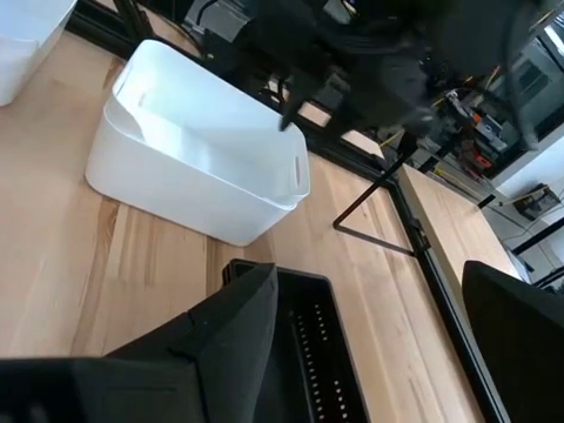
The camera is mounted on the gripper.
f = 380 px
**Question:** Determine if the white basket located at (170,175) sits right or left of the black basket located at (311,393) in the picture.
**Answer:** left

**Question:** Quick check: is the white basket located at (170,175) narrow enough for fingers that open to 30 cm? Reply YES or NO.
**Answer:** YES.

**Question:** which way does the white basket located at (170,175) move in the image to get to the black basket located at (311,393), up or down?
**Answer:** down

